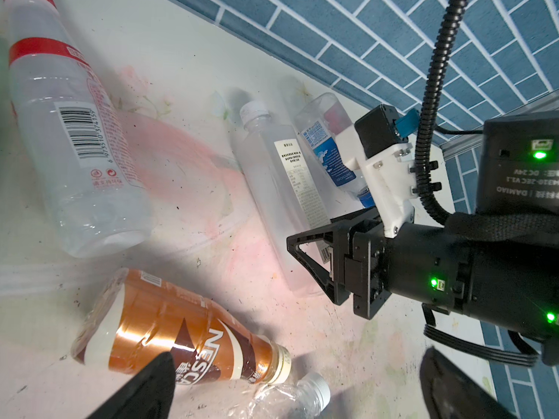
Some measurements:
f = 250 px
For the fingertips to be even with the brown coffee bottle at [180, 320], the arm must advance 6.1cm.
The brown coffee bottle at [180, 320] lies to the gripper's left.
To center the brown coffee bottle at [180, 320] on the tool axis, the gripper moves 7.7cm to the left and 4.7cm down.
